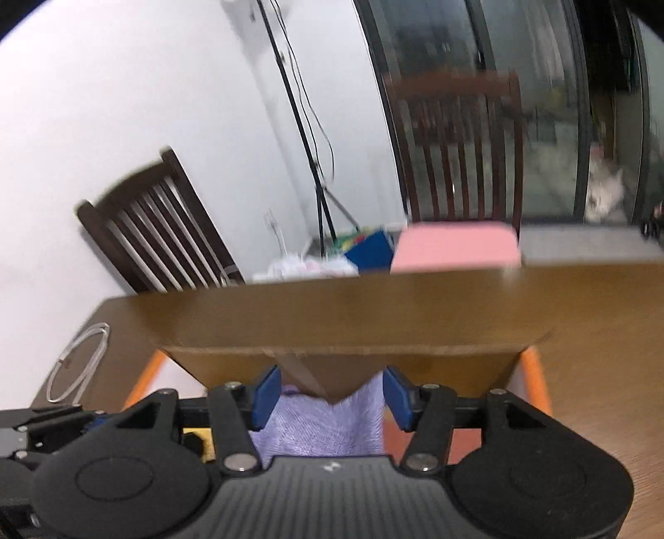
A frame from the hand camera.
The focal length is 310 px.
How much distance separates the camera from the spot at <381, 93>?
~1291 millimeters
The pouch at <319, 431> — depth?
~219 millimeters
What depth does the camera see the spot at <226, 459> at?
~56 millimeters
How far away from the viewer does the spot at <98, 178> sit?
~579 millimeters
What's the distance to the spot at <391, 139> from the camera position?
~1446 millimeters
